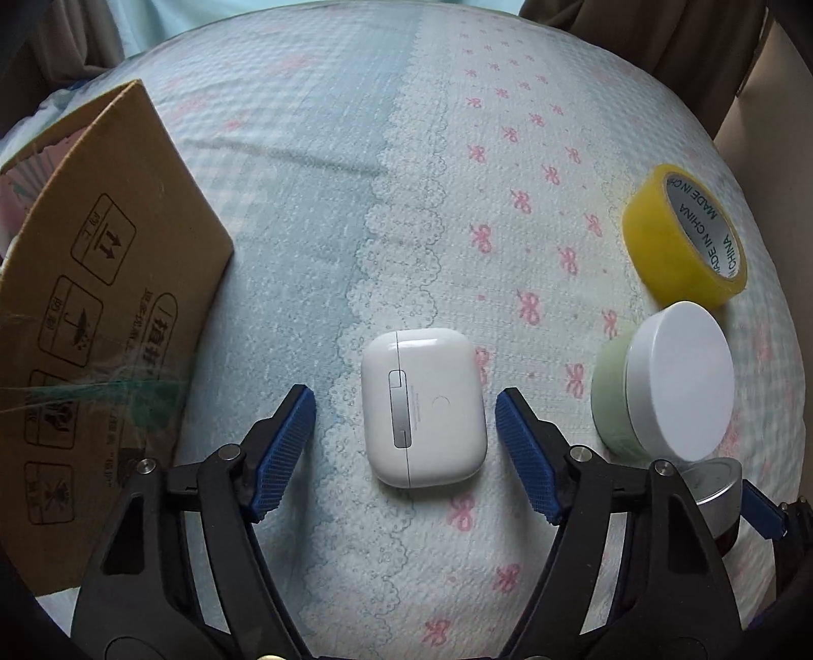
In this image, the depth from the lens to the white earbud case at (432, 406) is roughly 10.3 cm.
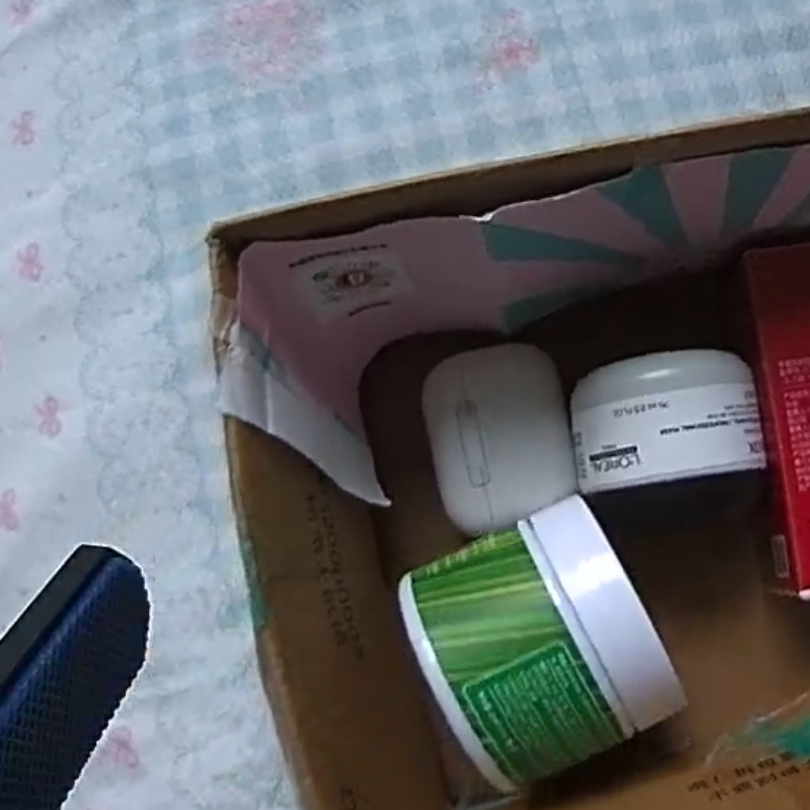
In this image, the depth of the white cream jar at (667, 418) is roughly 23.5 cm.
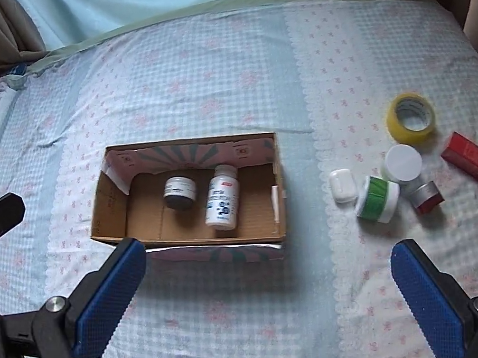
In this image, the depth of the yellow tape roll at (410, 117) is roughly 52.8 cm.
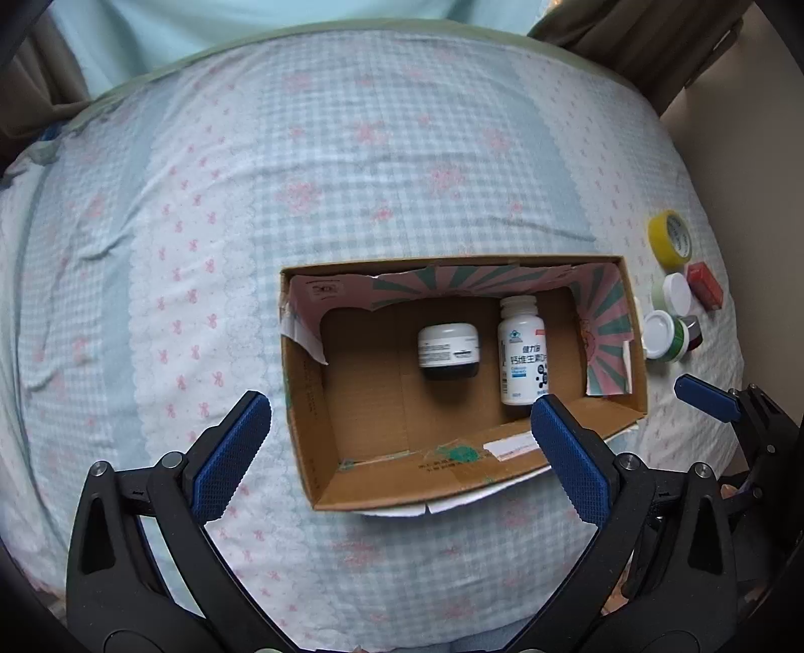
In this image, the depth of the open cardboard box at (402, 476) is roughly 21.4 cm.
